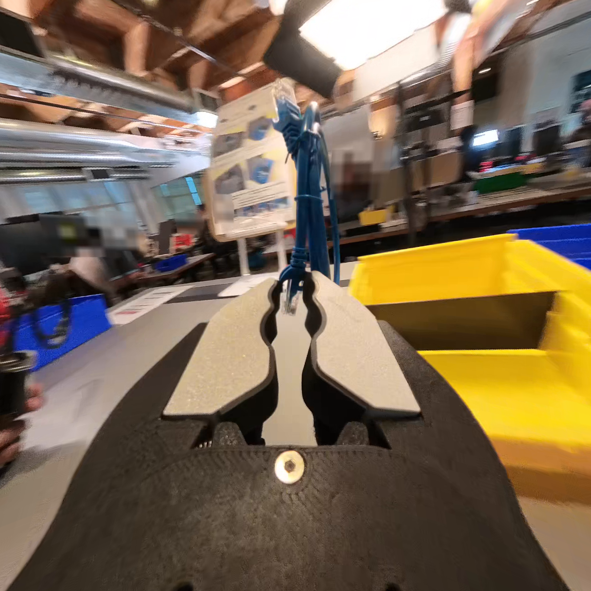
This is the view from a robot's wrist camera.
Operator: From the viewpoint of this shot, is the point at <426, 122> under 25 in away?
Robot: nope
Operator: Estimate how far from the lens the point at <65, 327> is. (in inches) Number only.
Robot: 14.6
Operator: how far between the point at <108, 398> and the point at <233, 233>
(in inches) Number only.
Robot: 20.4
Operator: Please determine how far apart the point at <426, 122> and the point at <65, 327> are. (in inches) Number only.
Robot: 70.7
Operator: The point at <108, 398> vs the point at <388, 380>, which is nearer the lens?
Robot: point at <388, 380>
Operator: The point at <116, 307> and the point at <233, 233>: which is further from the camera?
Robot: point at <116, 307>
Operator: Please report the distance between the lens and the point at <393, 297>. (in inches) Number only.
Robot: 17.0
Operator: What is the Euclidean distance between the point at <393, 297> and the point at <388, 380>? (in inches) Number only.
Robot: 15.3
